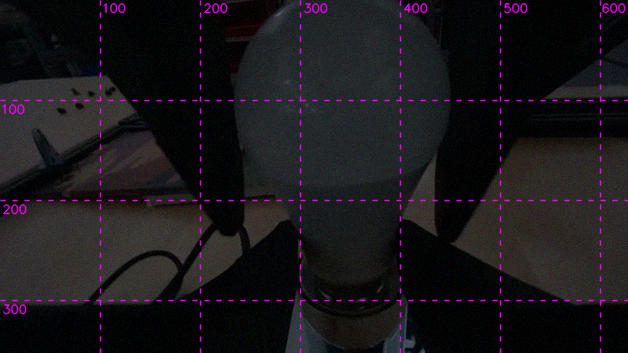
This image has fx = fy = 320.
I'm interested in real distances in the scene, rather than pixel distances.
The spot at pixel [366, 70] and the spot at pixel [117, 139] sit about 47 centimetres from each other.
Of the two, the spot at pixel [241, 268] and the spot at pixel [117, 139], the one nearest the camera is the spot at pixel [241, 268].
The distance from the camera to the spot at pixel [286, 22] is 7 centimetres.
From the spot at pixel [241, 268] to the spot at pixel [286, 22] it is 5 centimetres.
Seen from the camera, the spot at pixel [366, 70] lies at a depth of 6 centimetres.
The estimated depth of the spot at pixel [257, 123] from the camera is 7 centimetres.
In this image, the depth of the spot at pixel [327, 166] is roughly 7 centimetres.
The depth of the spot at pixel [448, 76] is 8 centimetres.
